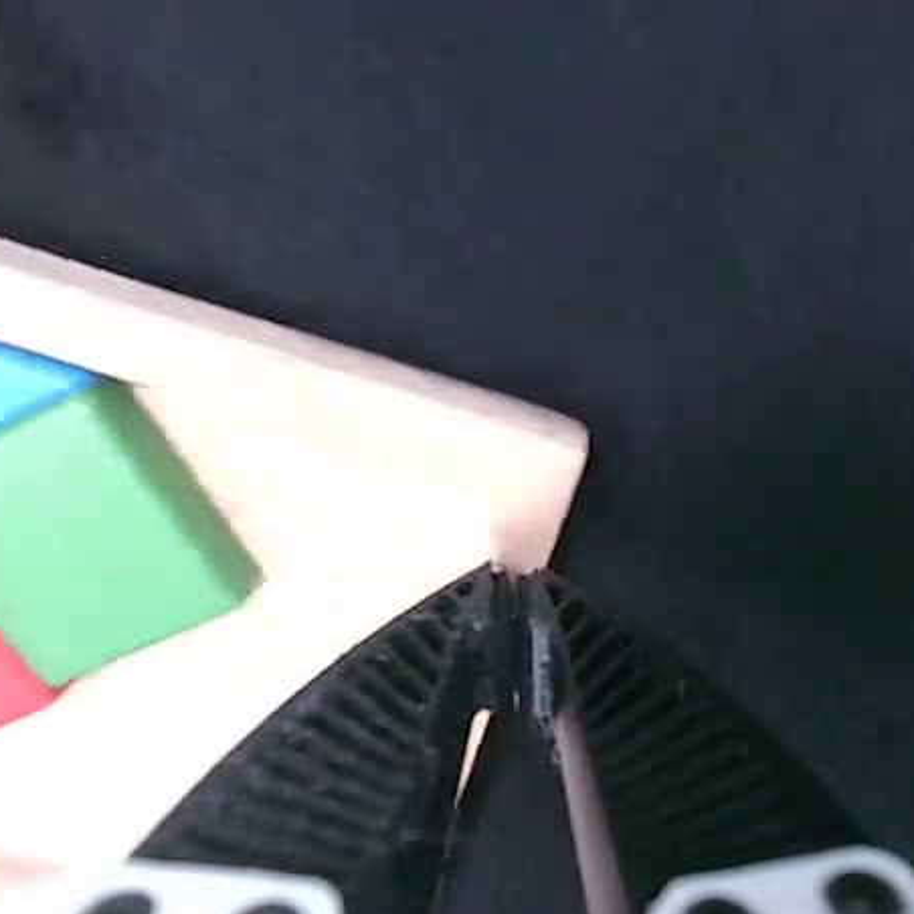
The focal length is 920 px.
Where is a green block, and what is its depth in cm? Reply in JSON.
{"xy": [85, 540], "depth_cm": 12.4}
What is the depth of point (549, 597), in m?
0.121
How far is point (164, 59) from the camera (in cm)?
10.7
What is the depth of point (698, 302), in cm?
11.8
